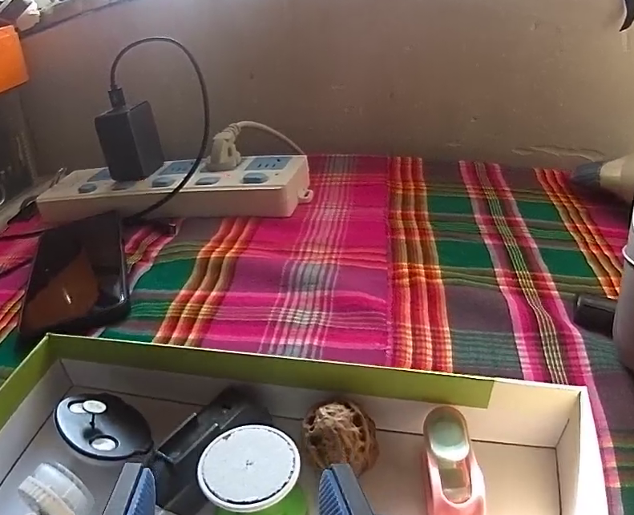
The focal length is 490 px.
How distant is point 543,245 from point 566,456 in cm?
19.7

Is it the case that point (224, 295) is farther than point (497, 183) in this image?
No

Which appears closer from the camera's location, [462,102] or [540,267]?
[540,267]

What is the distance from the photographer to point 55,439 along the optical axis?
19.4cm

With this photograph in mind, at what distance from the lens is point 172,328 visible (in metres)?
0.264

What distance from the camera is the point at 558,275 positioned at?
11.64 inches

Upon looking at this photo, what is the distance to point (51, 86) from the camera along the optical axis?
52.4cm

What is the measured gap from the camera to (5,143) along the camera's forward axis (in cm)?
50.0

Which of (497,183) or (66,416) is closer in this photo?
(66,416)

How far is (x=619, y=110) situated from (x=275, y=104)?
366 mm

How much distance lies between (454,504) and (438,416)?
0.037 metres

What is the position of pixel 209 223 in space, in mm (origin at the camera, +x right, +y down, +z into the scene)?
(-83, -28, 379)

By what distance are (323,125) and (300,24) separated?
11.1cm

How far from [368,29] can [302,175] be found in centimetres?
18.3

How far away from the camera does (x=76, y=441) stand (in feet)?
0.546

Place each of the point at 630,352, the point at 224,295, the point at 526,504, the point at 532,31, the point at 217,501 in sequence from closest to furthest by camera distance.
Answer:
the point at 217,501
the point at 526,504
the point at 630,352
the point at 224,295
the point at 532,31

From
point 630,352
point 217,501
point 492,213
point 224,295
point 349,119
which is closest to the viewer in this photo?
point 217,501

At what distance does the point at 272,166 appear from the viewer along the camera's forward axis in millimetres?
405

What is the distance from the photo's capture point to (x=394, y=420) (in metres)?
0.190

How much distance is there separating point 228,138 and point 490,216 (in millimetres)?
222

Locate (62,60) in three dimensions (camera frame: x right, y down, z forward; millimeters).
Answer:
(-290, -254, 508)

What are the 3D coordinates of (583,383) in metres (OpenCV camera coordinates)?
(0.135, 0.054, 0.214)

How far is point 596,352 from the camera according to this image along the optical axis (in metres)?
0.228
